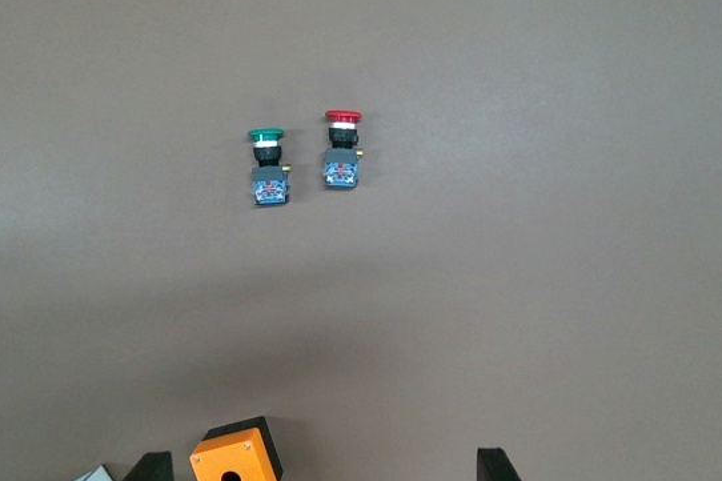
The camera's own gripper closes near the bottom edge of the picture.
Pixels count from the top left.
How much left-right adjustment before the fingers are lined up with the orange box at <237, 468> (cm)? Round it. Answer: 12 left
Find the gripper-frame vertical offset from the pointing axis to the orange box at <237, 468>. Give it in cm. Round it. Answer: 19 down
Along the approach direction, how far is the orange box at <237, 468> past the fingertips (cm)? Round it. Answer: 37
